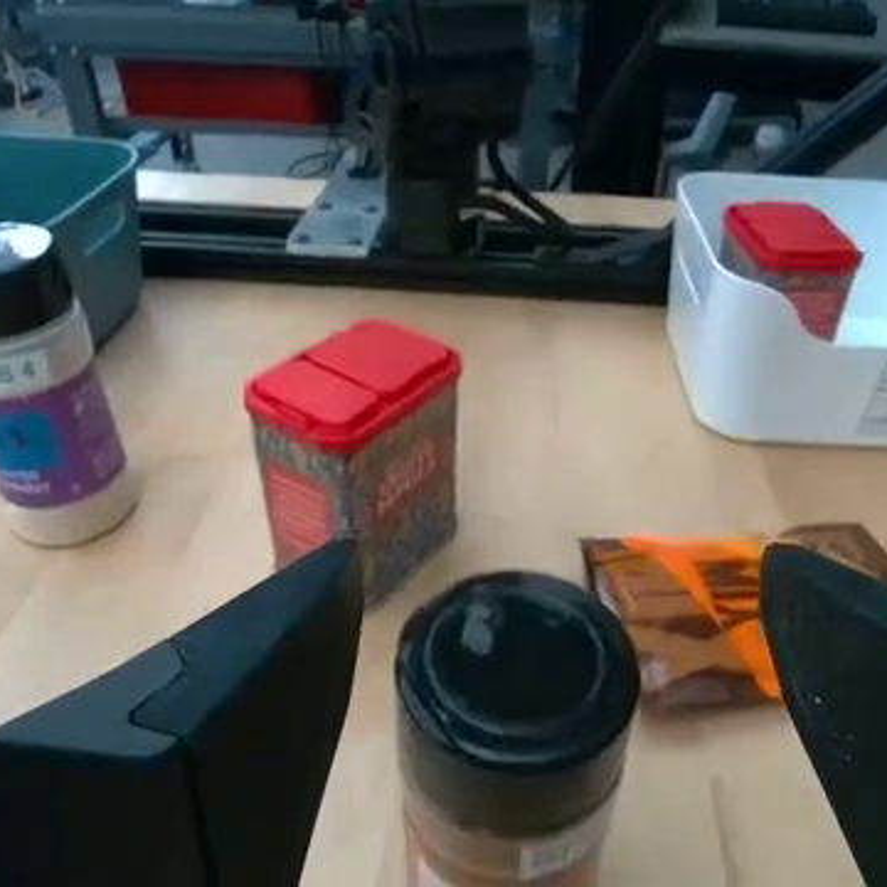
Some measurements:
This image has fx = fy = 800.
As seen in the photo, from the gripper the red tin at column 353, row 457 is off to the left.
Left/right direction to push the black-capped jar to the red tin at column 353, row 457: left.
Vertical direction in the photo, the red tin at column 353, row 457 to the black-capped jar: down.
